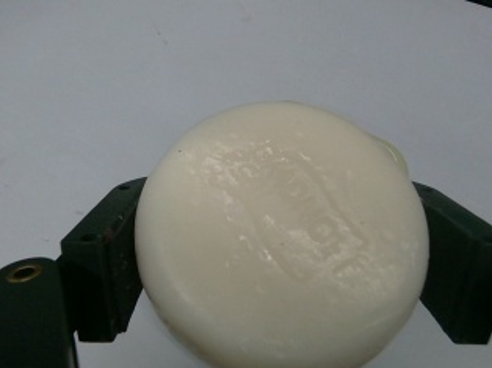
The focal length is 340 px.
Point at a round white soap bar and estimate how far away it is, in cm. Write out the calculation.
Location: (281, 227)
Edges: (137, 238), (426, 238)
Span in the image = 426 - 137 = 289 px
Physical span ≈ 6.1 cm
Distance from the camera = focal length * physical span / span in the image = 340 * 6.1 / 289 = 7.2 cm
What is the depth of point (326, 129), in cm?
8.0
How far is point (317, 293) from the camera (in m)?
0.064
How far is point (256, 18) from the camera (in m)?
0.284
